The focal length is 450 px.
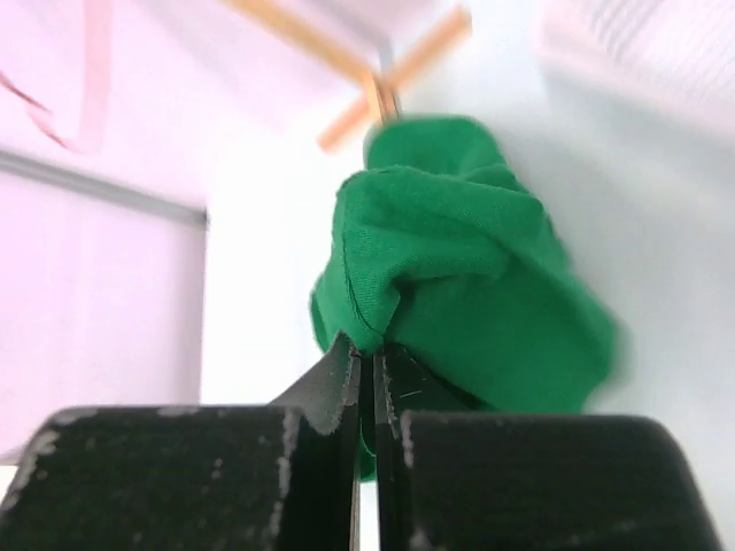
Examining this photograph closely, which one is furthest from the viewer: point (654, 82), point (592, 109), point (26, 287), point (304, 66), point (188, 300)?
point (188, 300)

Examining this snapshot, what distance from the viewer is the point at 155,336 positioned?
88.3cm

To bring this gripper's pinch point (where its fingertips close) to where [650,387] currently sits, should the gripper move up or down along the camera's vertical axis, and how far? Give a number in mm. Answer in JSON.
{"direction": "down", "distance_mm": 63}

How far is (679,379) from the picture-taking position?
0.317 m

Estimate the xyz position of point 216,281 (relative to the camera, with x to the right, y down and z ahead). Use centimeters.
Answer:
(-31.1, 0.6, 89.2)

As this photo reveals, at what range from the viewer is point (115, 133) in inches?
29.94

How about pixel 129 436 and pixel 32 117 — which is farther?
pixel 32 117

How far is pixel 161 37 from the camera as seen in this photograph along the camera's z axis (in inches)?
23.62

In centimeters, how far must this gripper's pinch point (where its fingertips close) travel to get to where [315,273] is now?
51.6

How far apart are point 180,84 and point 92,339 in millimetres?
475

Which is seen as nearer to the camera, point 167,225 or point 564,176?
point 564,176

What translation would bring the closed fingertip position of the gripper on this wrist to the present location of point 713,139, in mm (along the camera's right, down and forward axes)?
(256, -121, 181)

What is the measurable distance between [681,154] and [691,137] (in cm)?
1.4

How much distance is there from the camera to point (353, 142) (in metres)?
0.656

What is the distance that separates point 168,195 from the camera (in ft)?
3.111

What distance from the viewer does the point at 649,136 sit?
364 millimetres

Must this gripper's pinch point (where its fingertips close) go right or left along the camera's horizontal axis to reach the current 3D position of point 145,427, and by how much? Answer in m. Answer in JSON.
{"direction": "left", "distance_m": 0.016}

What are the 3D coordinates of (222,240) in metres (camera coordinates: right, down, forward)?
(-0.306, -0.078, 0.912)

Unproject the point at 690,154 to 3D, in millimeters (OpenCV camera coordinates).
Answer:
(244, -95, 340)

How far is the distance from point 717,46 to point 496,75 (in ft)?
0.667

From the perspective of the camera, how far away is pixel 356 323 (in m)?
0.129

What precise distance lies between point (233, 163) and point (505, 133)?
57.4 centimetres

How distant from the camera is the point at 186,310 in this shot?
94.6cm

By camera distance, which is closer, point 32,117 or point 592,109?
point 592,109

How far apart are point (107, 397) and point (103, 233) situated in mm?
318

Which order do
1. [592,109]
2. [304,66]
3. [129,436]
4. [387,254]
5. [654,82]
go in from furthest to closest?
[304,66]
[592,109]
[654,82]
[387,254]
[129,436]

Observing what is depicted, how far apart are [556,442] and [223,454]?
25mm
